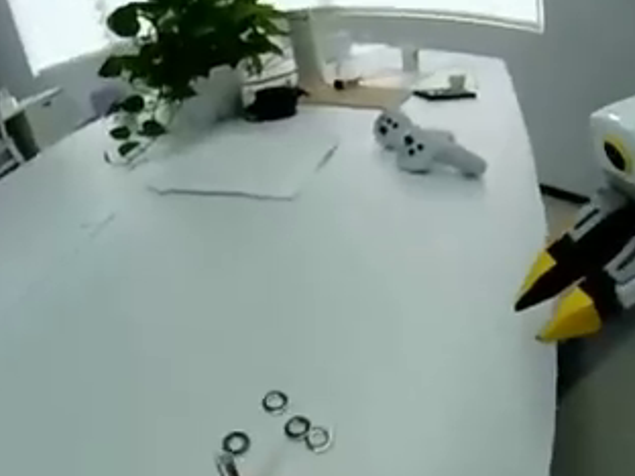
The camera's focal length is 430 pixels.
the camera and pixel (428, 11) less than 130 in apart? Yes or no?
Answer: yes
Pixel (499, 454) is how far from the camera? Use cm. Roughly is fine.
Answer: about 25 cm
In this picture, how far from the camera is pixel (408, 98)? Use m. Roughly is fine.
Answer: about 0.98 m
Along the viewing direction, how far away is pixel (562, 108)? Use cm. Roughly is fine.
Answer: about 190 cm
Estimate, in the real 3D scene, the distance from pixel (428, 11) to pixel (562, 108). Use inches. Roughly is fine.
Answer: about 32 in
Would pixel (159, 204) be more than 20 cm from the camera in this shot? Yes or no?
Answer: yes
